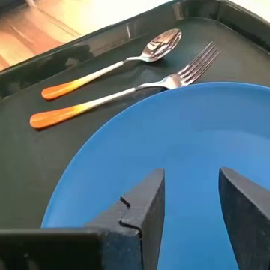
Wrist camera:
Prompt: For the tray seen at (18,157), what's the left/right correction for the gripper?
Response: 15.5 centimetres to the left.

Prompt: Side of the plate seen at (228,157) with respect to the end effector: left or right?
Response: Right.

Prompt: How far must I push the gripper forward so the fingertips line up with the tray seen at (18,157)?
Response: 10.9 centimetres.

